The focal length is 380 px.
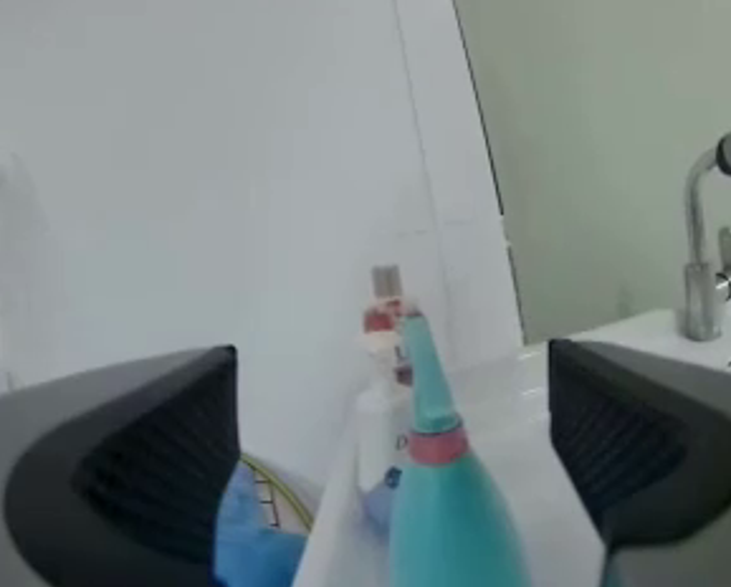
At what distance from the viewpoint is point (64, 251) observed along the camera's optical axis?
66.1 cm

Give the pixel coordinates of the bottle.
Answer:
[454,562]

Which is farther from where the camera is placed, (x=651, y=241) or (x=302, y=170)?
(x=651, y=241)

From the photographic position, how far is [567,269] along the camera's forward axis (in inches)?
25.66

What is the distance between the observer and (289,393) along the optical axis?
60.7 cm

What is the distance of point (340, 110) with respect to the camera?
522 mm

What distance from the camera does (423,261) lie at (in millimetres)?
536

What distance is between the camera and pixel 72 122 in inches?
24.57

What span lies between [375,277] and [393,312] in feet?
0.138

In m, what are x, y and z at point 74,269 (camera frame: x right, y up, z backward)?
(-0.559, 0.012, -0.661)

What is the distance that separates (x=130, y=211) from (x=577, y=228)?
81.0 cm

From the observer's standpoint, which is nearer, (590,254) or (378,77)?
(378,77)

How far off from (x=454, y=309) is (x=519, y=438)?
0.706ft

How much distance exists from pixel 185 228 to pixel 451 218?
424 mm

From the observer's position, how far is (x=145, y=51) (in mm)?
571

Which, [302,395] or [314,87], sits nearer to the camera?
[314,87]

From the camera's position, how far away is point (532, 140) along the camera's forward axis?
626 mm

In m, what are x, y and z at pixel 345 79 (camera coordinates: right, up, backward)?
(-0.035, 0.319, -0.513)
